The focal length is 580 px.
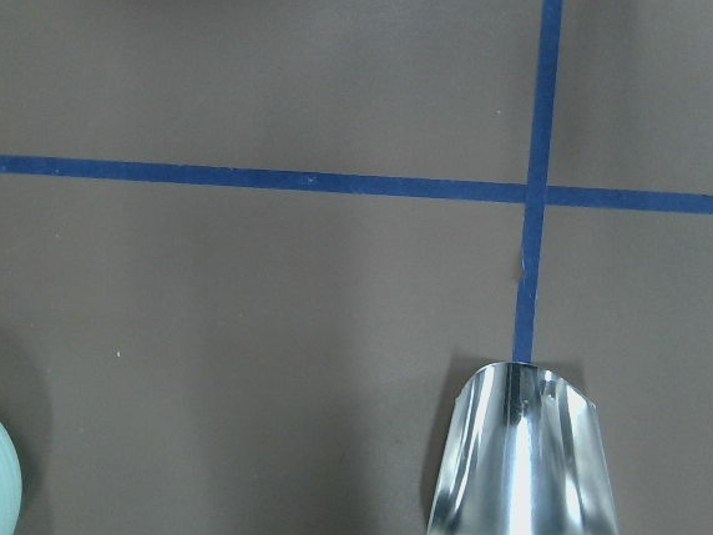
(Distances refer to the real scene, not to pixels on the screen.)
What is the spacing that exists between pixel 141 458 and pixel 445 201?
22.1 cm

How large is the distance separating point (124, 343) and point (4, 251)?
0.08 m

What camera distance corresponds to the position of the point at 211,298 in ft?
1.04

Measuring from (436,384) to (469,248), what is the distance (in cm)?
7.5

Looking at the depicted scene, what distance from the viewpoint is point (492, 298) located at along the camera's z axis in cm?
30.4

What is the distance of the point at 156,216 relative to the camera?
316 mm

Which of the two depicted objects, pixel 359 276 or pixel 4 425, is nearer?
pixel 359 276

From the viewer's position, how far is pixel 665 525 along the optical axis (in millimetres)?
307

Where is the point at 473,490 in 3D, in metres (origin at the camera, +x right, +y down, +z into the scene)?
(0.059, 0.113, 0.293)

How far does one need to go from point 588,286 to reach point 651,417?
0.08 m

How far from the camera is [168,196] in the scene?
12.36 inches

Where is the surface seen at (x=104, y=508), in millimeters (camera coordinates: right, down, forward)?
(-143, 136, 333)

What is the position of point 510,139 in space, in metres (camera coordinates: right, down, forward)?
(0.080, -0.067, 0.296)

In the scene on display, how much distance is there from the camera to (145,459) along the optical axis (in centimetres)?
32.8

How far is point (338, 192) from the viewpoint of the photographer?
0.31 meters

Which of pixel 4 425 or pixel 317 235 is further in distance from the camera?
pixel 4 425

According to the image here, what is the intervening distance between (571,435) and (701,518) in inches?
3.56

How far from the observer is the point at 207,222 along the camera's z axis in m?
0.31

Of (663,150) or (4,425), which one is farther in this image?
(4,425)

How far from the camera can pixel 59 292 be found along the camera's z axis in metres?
0.32

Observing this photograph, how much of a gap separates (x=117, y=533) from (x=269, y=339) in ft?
0.47
